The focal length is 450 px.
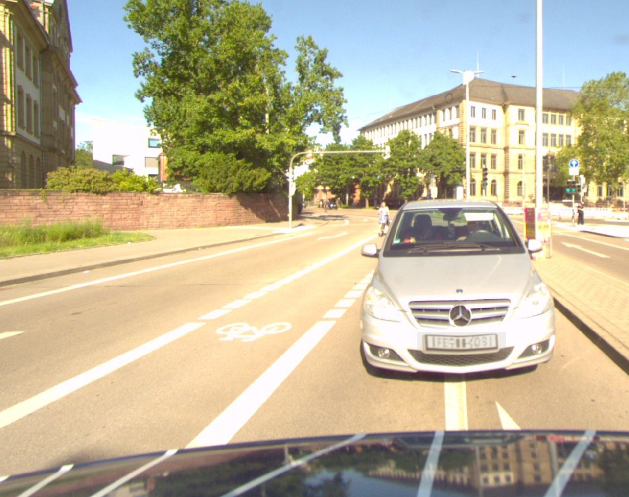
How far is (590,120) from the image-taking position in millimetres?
56356

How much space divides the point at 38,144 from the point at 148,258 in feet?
110

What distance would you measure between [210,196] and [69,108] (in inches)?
1408

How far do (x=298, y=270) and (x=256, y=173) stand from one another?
22.6 meters

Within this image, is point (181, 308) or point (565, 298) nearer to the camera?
point (565, 298)

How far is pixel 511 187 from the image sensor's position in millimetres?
72244

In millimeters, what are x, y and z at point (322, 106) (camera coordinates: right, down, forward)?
(935, -10935, 34670)

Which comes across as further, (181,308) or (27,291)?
(27,291)

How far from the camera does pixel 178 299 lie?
31.2 ft

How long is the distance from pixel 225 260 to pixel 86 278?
3.67 meters

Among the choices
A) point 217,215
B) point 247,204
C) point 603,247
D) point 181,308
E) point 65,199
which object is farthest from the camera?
point 247,204

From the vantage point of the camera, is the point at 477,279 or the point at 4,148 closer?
the point at 477,279

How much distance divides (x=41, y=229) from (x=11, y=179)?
703 inches

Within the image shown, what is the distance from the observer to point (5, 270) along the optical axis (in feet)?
46.7

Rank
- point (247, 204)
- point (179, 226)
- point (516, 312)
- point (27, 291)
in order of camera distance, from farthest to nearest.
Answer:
point (247, 204) → point (179, 226) → point (27, 291) → point (516, 312)

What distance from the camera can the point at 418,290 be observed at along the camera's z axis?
3.86 metres

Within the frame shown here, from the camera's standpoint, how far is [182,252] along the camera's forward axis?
18.0 m

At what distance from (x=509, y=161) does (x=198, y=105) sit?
5423 centimetres

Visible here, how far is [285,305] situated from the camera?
815cm

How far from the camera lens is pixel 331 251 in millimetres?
16665

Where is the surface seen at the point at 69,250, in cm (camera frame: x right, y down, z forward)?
(-765, -6, 1782)

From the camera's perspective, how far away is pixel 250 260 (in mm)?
15242

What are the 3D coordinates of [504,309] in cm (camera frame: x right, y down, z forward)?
(157, 51, 345)
